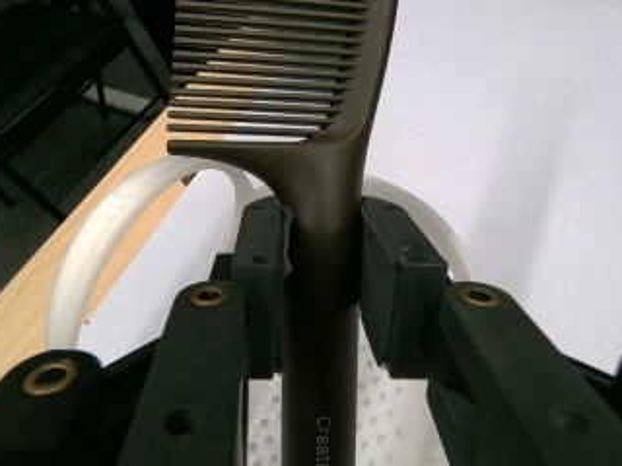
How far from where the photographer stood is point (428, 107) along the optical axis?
1.003 ft

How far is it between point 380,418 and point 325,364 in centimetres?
11.1

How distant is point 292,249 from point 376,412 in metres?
0.127

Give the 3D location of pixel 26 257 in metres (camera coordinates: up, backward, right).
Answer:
(-0.068, -1.130, -0.792)

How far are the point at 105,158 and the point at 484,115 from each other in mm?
1277

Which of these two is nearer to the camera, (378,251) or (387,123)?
(378,251)

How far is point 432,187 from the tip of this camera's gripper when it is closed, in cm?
17.3

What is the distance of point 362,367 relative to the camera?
0.678 ft

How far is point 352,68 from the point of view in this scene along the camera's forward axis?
0.330ft

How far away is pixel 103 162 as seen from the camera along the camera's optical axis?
4.237ft

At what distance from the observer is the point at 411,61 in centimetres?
33.7

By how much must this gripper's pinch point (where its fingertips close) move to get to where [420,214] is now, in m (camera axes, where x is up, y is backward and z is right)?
(0.008, -0.033, 0.032)

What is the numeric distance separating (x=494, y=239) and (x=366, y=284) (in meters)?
0.169

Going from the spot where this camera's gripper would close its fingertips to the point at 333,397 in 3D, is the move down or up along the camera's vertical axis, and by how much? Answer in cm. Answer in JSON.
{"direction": "down", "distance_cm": 3.7}

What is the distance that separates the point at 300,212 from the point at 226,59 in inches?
1.57

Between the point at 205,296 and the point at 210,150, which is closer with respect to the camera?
the point at 205,296

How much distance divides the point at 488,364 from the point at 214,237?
226 mm

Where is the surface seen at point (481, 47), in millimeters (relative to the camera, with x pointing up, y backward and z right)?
(144, -333, 132)

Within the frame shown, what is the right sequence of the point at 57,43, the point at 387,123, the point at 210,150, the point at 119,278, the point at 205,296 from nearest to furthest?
the point at 205,296
the point at 210,150
the point at 119,278
the point at 387,123
the point at 57,43

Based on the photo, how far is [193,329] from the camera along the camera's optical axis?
6.6 centimetres

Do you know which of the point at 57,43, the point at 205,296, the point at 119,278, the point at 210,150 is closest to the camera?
the point at 205,296

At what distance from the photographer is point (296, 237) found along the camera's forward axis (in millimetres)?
100

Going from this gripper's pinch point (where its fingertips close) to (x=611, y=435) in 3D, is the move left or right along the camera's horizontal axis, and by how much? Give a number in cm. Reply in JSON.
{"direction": "right", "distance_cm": 2.9}

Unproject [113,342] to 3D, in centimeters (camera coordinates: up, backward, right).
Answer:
(-6.3, -23.8, -11.4)

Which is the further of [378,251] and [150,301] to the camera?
[150,301]

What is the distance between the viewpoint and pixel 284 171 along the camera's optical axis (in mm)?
98

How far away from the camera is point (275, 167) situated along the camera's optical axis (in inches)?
3.87
